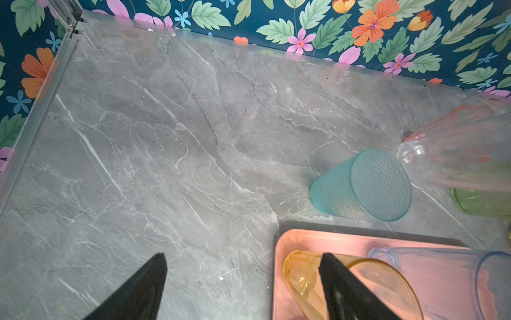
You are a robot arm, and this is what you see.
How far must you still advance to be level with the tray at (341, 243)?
14.3 cm.

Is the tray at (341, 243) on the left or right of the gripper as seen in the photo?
Right.

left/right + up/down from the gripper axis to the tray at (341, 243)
16.2 cm to the right, 15.7 cm down.

